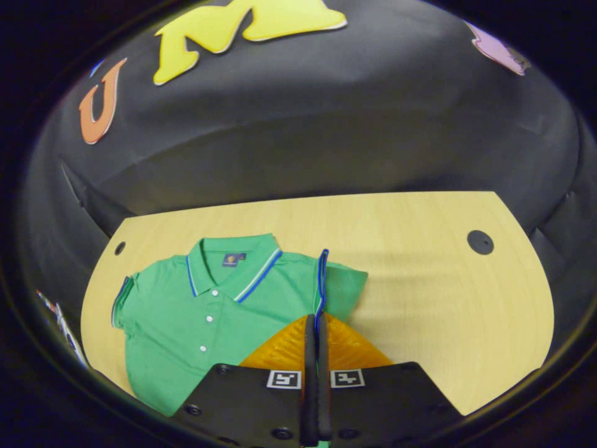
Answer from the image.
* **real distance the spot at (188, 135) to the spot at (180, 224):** 9.3 inches
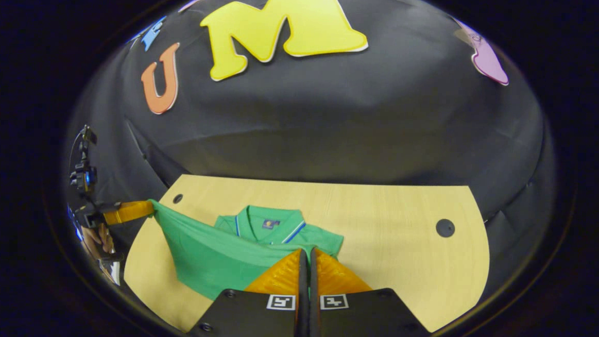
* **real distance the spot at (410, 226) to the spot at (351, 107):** 11.8 inches
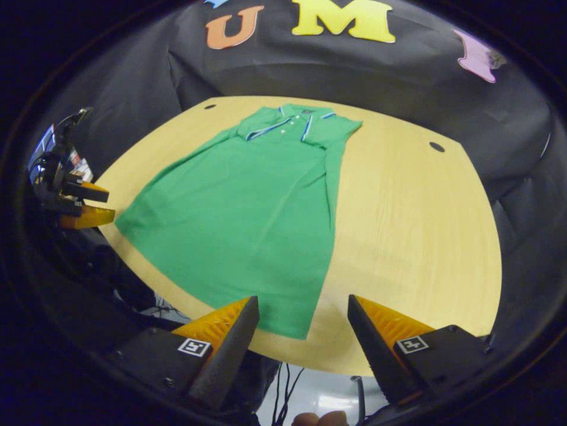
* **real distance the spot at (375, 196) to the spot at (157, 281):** 14.4 inches
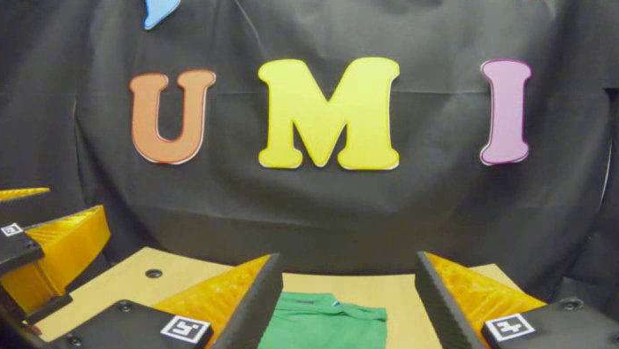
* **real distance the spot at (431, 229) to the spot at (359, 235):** 7.5 inches
